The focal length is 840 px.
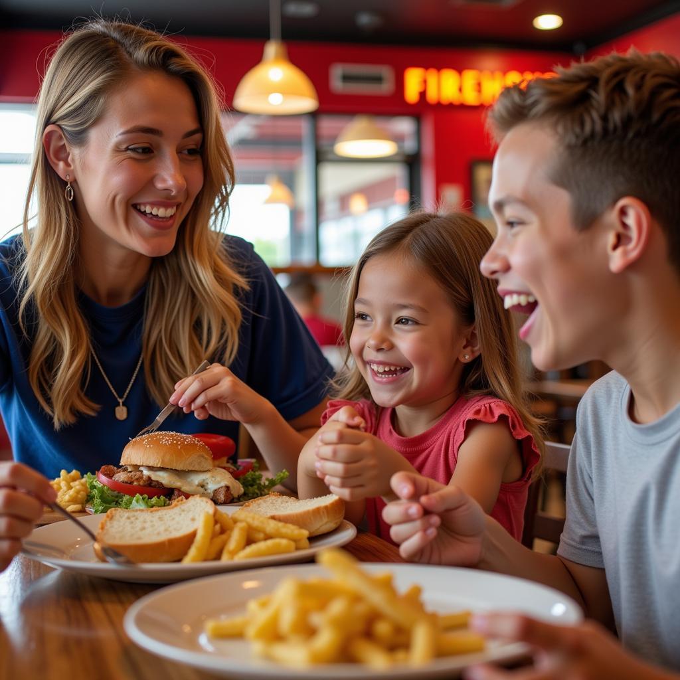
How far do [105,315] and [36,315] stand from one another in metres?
0.19

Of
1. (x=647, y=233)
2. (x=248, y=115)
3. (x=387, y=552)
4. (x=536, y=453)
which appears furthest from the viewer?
(x=248, y=115)

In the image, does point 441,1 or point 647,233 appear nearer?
point 647,233

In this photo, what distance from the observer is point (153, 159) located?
2.24 metres

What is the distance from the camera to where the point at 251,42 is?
10047mm

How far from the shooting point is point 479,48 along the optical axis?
10727 millimetres

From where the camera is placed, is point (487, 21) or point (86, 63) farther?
point (487, 21)

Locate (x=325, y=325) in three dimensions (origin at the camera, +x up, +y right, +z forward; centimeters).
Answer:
(11, -11, 680)

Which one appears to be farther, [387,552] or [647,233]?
[387,552]

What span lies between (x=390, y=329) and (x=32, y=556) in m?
0.91

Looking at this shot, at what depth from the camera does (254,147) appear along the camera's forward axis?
12.8 meters

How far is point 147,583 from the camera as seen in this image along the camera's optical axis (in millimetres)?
1259

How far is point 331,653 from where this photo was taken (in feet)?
2.54

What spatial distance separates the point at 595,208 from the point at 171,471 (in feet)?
3.53

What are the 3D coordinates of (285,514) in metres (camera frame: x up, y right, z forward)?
(-0.29, -0.09, 1.39)

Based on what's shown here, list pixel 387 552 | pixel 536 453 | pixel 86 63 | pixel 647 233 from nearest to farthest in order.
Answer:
pixel 647 233
pixel 387 552
pixel 536 453
pixel 86 63

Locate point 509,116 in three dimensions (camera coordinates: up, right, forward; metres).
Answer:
(0.35, 0.26, 1.31)

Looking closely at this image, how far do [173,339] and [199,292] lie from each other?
15cm

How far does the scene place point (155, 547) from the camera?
125cm

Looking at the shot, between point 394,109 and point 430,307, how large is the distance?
930 cm

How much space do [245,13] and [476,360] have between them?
8467 millimetres

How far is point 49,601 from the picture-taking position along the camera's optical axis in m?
1.18

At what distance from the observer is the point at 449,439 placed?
1.86 m
